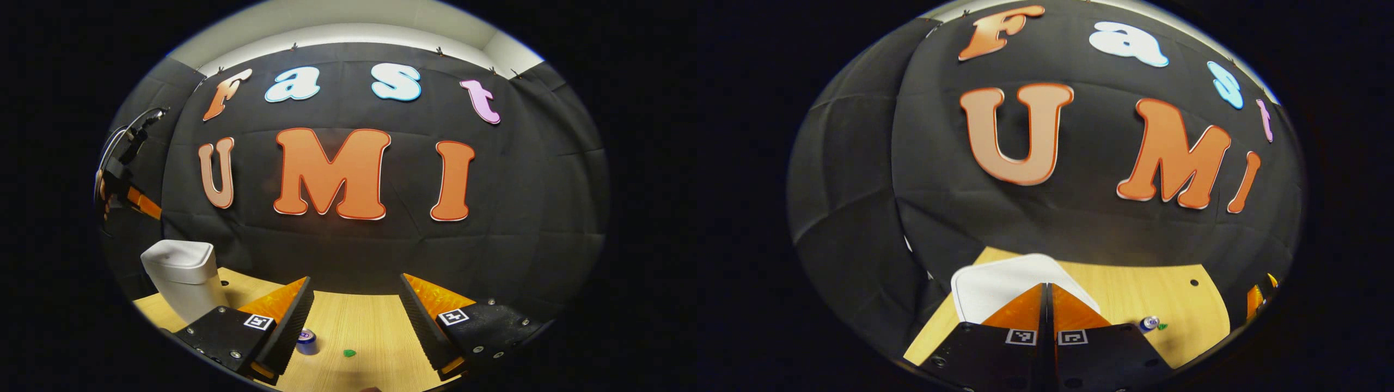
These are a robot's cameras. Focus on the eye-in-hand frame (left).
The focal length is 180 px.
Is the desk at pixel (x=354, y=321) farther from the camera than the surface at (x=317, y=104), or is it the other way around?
surface at (x=317, y=104)
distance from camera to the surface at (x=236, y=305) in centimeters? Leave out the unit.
40.7
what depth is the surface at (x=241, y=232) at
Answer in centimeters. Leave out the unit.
57.2
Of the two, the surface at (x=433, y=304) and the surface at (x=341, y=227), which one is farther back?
surface at (x=341, y=227)
